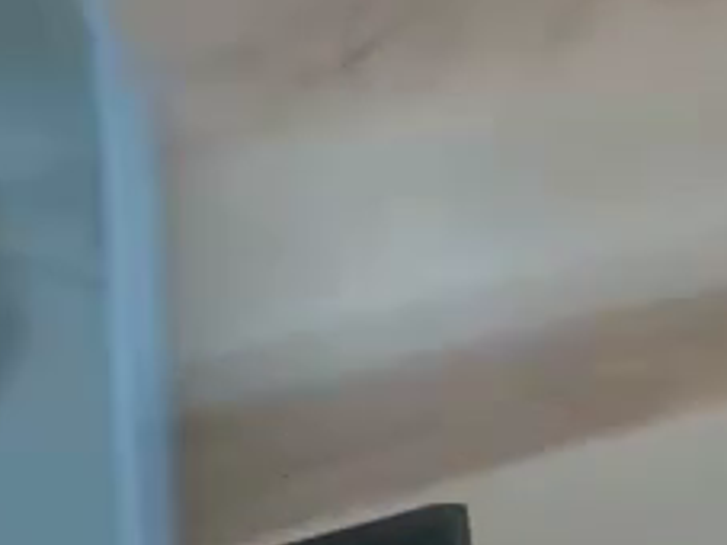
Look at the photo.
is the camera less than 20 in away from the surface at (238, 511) yes
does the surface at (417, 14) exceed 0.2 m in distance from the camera yes
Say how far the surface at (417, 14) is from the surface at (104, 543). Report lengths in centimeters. 14.1 cm
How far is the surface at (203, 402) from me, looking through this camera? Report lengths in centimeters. 24.5 cm
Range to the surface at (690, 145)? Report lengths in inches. 10.0 in
